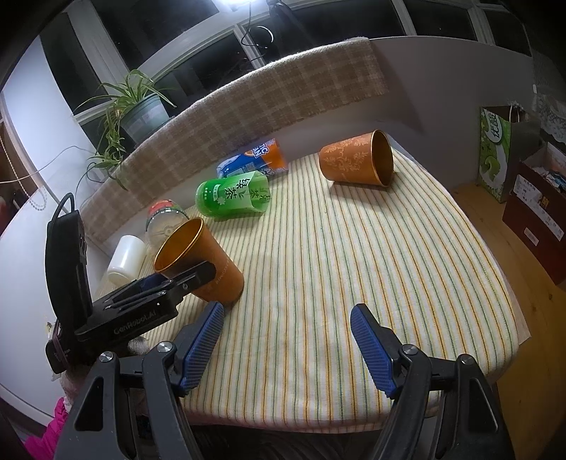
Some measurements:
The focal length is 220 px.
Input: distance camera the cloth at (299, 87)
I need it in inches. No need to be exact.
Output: Approximately 13 inches.
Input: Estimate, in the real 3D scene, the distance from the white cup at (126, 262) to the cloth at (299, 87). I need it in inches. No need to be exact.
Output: 19 inches or so.
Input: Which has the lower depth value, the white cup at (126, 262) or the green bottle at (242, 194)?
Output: That would be the green bottle.
